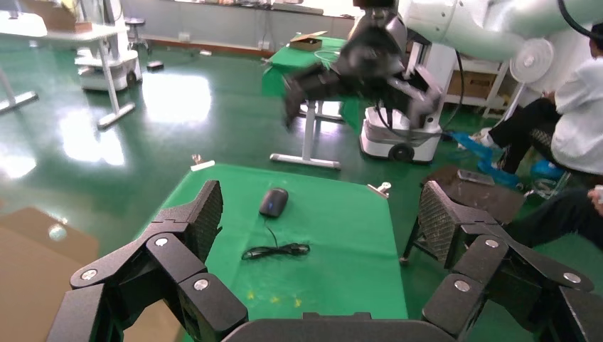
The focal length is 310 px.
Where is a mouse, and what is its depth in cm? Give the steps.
Pixel: (274, 201)
Edge pixels: (263, 198), (284, 206)
Apparent span = √((284 − 263)² + (206 − 198)²) = 22 px
Physical span ≈ 5.1 cm
Depth = focal length × physical span / apparent span = 310 × 5.1 / 22 = 71.9 cm
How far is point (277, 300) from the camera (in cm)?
51.7
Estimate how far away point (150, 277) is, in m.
0.10
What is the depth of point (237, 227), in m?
0.64
